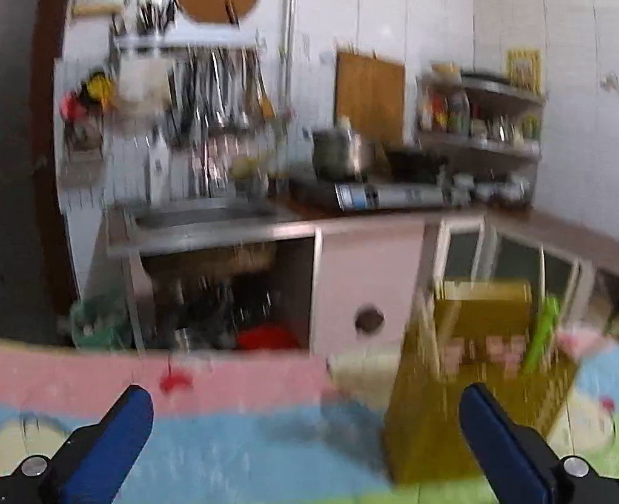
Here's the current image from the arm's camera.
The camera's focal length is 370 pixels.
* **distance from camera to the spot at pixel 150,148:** 131 centimetres.
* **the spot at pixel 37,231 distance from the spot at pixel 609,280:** 229 centimetres.
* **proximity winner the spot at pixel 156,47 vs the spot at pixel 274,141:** The spot at pixel 156,47.
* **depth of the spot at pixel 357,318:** 142 centimetres.
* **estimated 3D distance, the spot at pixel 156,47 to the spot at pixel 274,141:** 64 centimetres.
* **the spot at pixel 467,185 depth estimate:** 199 centimetres.
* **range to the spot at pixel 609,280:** 116 centimetres.
